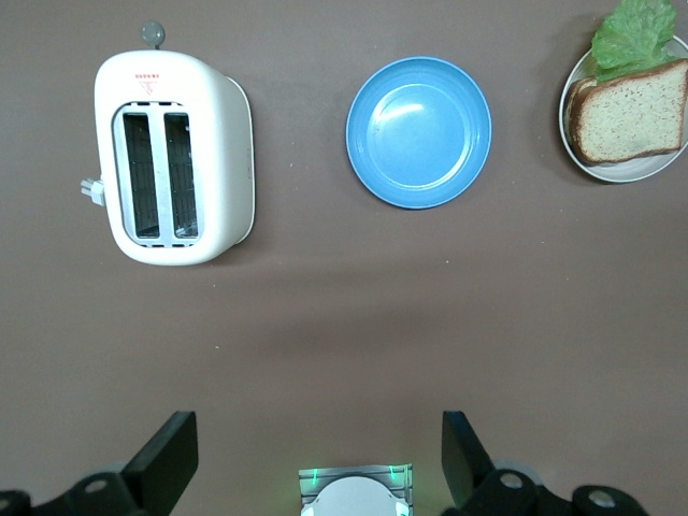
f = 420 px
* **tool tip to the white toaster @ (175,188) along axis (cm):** 31
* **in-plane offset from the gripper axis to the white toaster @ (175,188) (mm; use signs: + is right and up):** (-181, 117)
